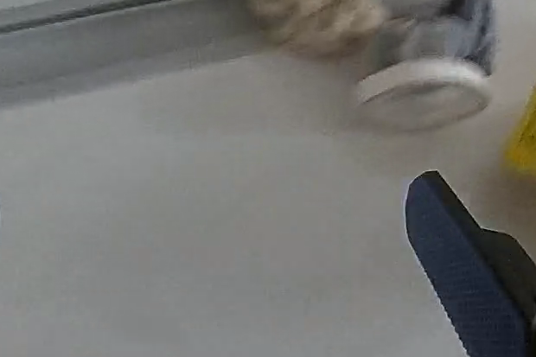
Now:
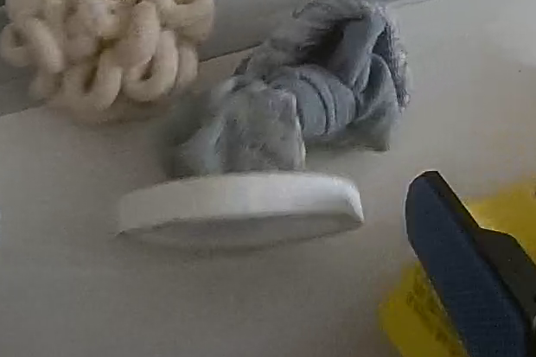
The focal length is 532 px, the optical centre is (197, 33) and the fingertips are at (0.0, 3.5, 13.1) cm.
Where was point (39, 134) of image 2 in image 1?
[280, 62]
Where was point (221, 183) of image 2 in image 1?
[422, 62]
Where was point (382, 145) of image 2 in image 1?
[488, 71]
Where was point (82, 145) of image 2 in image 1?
[309, 68]
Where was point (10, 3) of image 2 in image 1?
out of view
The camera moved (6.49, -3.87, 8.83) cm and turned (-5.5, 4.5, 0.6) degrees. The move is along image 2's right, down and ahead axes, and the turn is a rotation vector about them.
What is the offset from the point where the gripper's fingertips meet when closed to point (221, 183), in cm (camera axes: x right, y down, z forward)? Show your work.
Match in image 1: (422, 62)
Lens distortion: significant, but it mostly cancels in the depth
Corrected for the turn = (422, 62) rotated by (5.5, -4.5, -0.6) degrees = (374, 9)
Parallax in y = 9 − 183 = -174 px
Pixels from centre = 9 − 33 = -24 px
Depth = (focal length × move down − pixels from centre × move ahead) / parallax = (532 × (-3.87) − (-24) × 8.83) / (-174) = (-2058.84 − (-211.92)) / (-174) = -1846.92 / (-174) = 10.6 cm
Right of the camera = (x − centre x) × depth / focal length = (221 − 197) × 10.6 / 532 = 0.5 cm
Down from the camera = (y − centre y) × depth / focal length = (183 − 33) × 10.6 / 532 = 3.0 cm
Offset = (right, down, depth) − fingertips = (0.5, 3.0, 10.6) − (0.0, 3.5, 13.1) = (0.5, -0.5, -2.5) cm
Between the fingers? maybe
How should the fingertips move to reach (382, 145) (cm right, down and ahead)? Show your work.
Match in image 1: (488, 71)
Lens distortion: significant, but it mostly cancels in the depth
Corrected for the turn = (488, 71) rotated by (5.5, -4.5, -0.6) degrees = (435, 17)
Parallax in y = 17 − 145 = -128 px
Pixels from centre = 17 − 33 = -16 px
Depth = (focal length × move down − pixels from centre × move ahead) / parallax = (532 × (-3.87) − (-16) × 8.83) / (-128) = (-2058.84 − (-141.28)) / (-128) = -1917.56 / (-128) = 15.0 cm
Right of the camera ≈ 5.5 cm
Down from the camera ≈ 3.4 cm
Offset = (right, down, depth) − fingertips = (5.5, 3.4, 15.0) − (0.0, 3.5, 13.1) = (5.5, -0.1, 1.9) cm
Between the fingers? no
